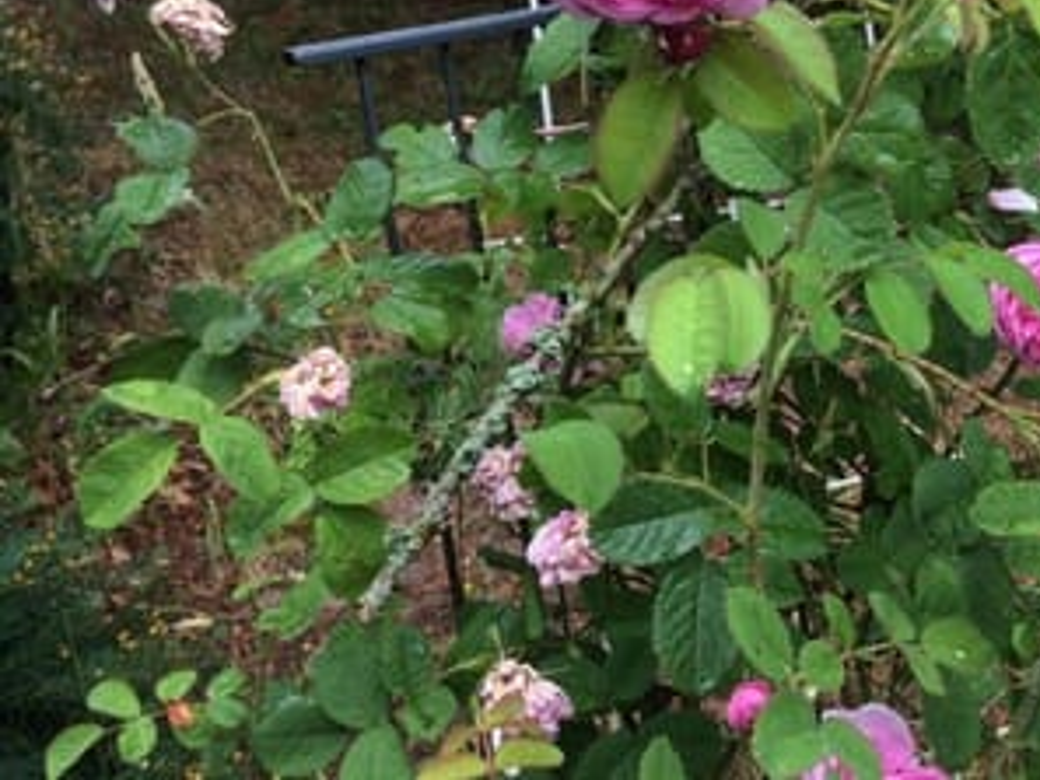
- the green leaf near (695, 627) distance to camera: 39.2 in
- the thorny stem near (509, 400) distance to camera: 39.7 in
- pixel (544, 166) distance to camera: 44.2 in
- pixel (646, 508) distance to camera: 39.6 in
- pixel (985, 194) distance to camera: 45.7 in
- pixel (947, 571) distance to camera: 41.9 in
